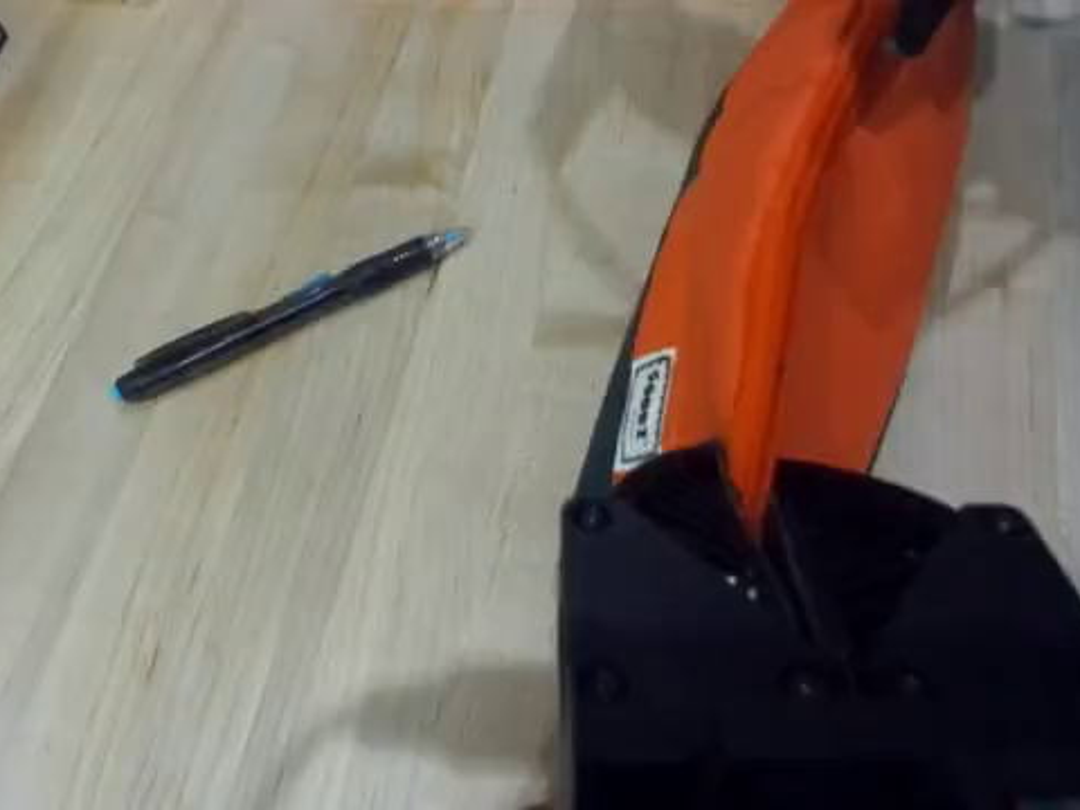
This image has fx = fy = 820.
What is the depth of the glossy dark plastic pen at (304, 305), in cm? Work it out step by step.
Real span ≈ 14.6 cm
Endpoints: (115, 389), (469, 233)
Apparent span = sqrt((469 - 115)^2 + (389 - 233)^2) = 387 px
Depth = focal length * real span / apparent span = 820 * 14.6 / 387 = 30.9 cm
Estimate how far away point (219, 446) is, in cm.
29.9
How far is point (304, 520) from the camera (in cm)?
28.5
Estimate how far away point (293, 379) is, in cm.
30.8
